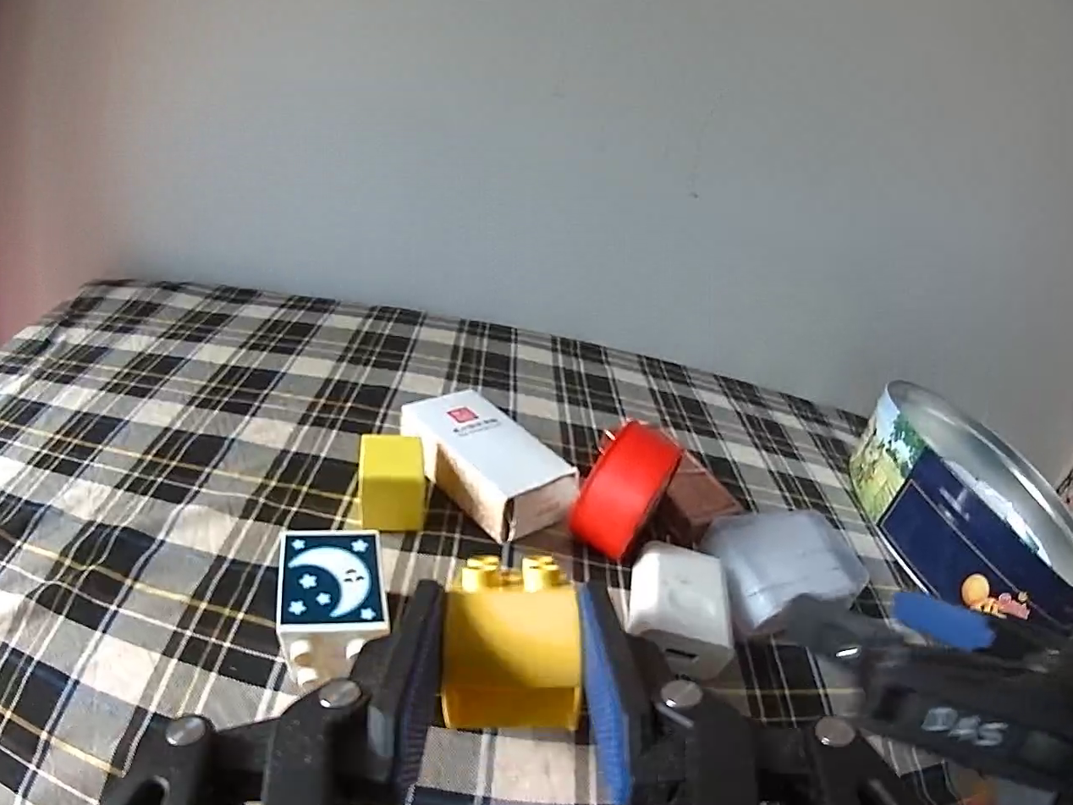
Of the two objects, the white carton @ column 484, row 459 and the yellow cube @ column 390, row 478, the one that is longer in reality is the white carton.
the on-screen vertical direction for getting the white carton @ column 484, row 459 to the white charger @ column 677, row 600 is down
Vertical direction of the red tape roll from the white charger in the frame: up
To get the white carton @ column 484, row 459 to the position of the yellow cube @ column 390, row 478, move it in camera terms 3 centimetres to the left, 1 centimetre down and 2 centimetres back.
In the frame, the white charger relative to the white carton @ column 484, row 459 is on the right.
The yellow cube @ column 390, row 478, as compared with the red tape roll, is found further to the left in the image.
